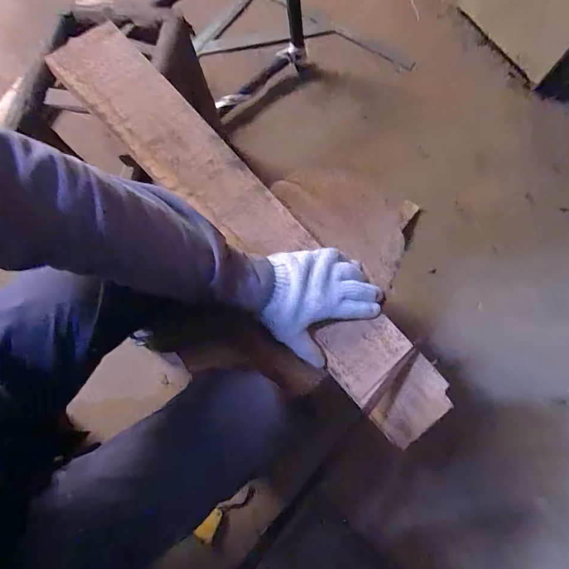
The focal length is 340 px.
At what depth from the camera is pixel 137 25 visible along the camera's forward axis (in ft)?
1.947

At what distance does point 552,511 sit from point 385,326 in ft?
2.425

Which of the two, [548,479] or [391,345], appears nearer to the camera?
[391,345]

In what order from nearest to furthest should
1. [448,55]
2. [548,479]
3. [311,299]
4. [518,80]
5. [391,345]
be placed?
[311,299], [391,345], [548,479], [518,80], [448,55]

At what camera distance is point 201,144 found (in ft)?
1.600

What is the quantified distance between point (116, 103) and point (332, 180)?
761mm

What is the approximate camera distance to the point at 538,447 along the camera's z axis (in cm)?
84.1

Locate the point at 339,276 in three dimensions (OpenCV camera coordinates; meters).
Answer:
(0.072, -0.010, 0.449)

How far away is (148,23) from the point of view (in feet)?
1.937

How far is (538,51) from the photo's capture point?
3.010ft

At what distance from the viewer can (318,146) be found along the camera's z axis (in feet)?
3.525

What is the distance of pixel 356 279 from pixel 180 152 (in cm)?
30.9

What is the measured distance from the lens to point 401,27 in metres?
1.100

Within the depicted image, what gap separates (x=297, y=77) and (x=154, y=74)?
59.8cm

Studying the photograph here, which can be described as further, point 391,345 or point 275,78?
point 275,78

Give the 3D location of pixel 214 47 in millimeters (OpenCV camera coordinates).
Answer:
(-211, -715, 998)

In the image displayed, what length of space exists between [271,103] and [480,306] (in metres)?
0.811

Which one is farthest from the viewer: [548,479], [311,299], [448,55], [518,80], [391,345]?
[448,55]

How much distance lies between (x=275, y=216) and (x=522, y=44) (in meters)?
1.016

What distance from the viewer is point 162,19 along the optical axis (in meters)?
0.582

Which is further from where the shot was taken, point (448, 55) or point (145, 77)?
point (448, 55)

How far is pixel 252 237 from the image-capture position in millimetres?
478

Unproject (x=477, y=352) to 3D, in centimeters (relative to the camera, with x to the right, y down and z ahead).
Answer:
(48.6, 17.0, 87.2)
